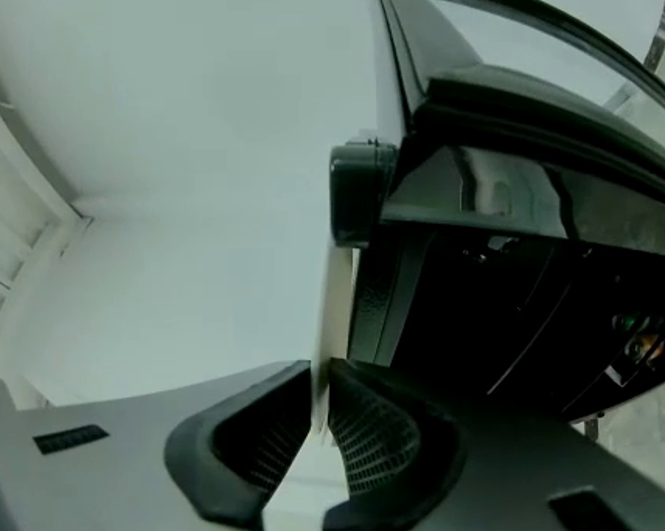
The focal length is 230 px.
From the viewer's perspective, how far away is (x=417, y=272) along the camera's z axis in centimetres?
13.3

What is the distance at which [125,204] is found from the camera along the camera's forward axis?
967 mm

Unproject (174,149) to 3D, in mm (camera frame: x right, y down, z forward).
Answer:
(-592, -426, 714)

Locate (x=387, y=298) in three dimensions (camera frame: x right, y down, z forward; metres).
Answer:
(0.034, 0.021, 0.143)

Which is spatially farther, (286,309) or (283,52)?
(286,309)

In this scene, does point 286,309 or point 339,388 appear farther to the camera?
point 286,309

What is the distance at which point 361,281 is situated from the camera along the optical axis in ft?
0.456

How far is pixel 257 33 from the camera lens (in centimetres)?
41.5

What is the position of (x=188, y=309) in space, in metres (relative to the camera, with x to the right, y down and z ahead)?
(-0.528, 0.171, 0.783)

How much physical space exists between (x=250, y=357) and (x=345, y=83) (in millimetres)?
864

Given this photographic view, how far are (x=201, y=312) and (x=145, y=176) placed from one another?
66.1cm

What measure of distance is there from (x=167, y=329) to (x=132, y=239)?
58.1 cm

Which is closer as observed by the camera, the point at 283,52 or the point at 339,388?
the point at 339,388

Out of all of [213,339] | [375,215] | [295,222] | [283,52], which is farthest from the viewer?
[295,222]

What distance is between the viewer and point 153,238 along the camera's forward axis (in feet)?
3.142

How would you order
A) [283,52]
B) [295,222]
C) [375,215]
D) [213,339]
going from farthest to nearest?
[295,222] > [213,339] > [283,52] > [375,215]

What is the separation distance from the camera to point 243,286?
82.2 cm

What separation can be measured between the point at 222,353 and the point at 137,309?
44.9 centimetres

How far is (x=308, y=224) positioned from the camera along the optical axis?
935 mm

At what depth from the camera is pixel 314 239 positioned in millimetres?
901

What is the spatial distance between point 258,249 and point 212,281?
220 millimetres

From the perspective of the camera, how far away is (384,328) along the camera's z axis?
155mm

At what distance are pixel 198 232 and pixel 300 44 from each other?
2.772ft
